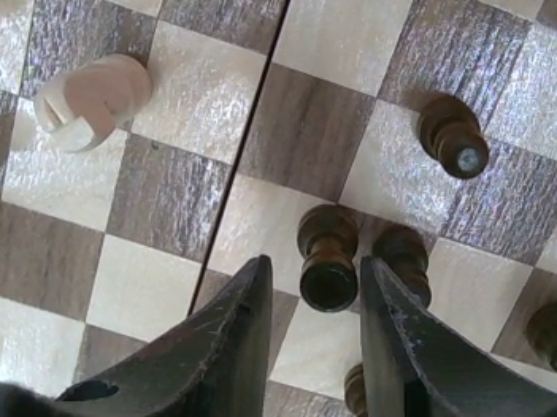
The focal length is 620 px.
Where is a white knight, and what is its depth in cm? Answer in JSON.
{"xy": [91, 100], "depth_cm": 12.8}
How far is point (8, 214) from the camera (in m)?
0.17
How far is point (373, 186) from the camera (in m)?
0.17
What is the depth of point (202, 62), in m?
0.16
